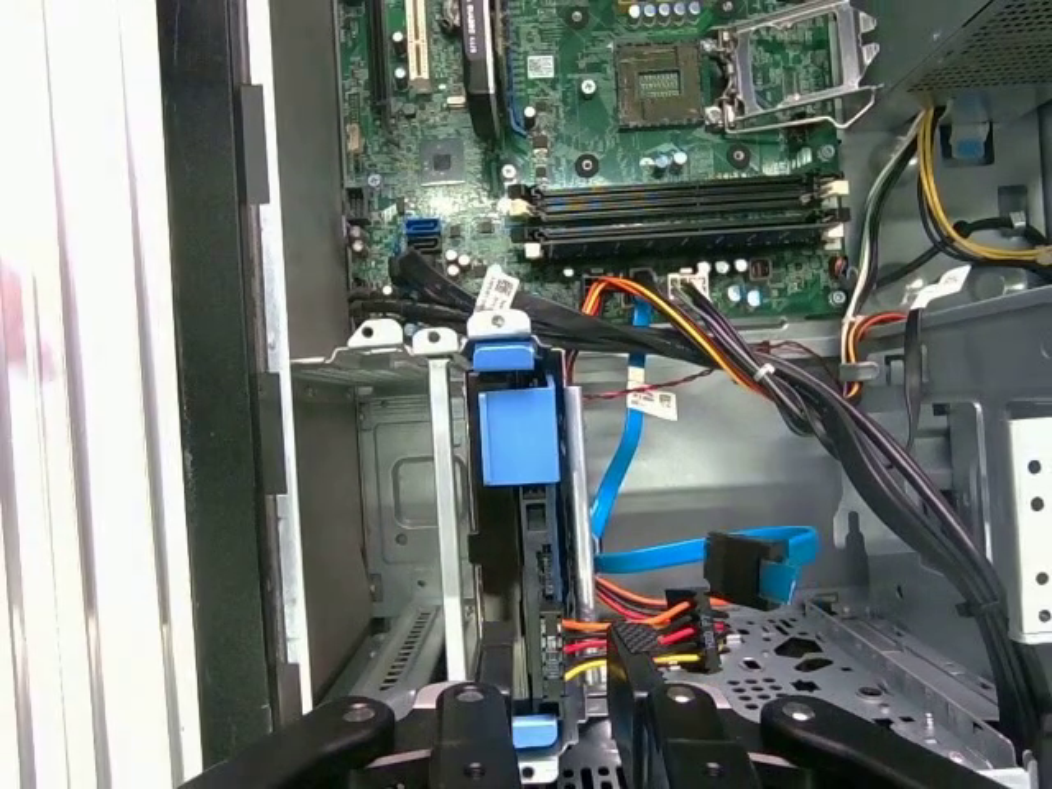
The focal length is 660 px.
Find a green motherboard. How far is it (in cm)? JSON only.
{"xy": [597, 140], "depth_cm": 32.3}
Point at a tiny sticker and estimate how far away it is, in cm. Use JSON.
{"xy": [538, 64], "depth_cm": 32.4}
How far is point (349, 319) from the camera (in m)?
0.30
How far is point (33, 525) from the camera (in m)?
0.34
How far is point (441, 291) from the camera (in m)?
0.26
